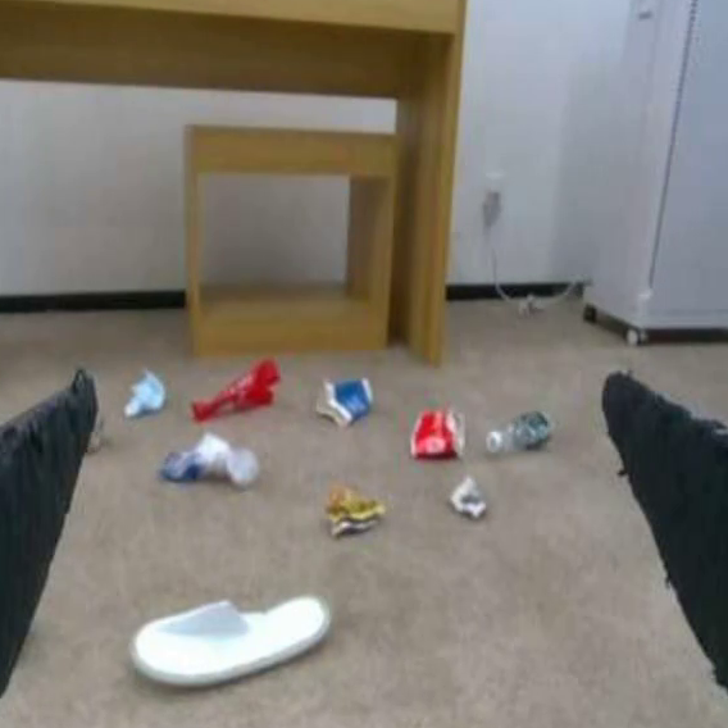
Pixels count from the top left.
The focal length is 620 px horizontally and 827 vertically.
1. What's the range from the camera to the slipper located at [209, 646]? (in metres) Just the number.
0.763
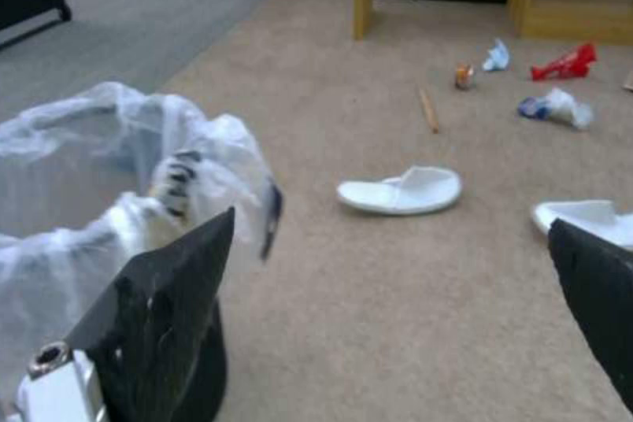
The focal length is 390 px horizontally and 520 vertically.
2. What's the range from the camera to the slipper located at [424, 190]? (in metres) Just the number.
0.776
